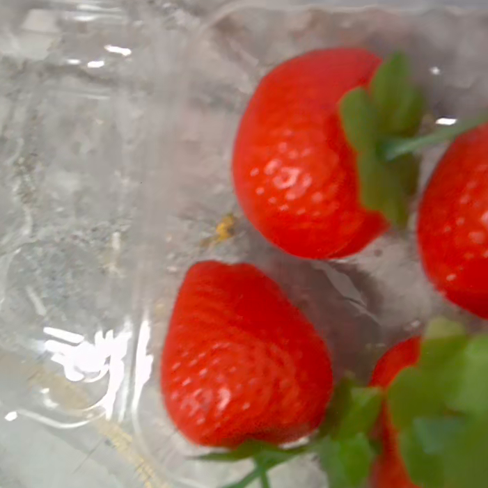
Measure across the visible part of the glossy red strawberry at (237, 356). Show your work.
Real span ≈ 3.8 cm
Opposite edges: (163, 349), (331, 365)
Apparent span = √((331 - 163)² + (365 - 349)²) = 169 px
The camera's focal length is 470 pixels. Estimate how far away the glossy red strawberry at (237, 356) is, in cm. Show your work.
Depth = focal length × real span / apparent span = 470 × 3.8 / 169 = 10.6 cm
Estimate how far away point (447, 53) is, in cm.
10.8
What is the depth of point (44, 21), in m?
0.15
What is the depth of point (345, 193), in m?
0.09
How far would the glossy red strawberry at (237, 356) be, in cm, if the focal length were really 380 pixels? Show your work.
Depth = focal length × real span / apparent span = 380 × 3.8 / 169 = 8.5 cm
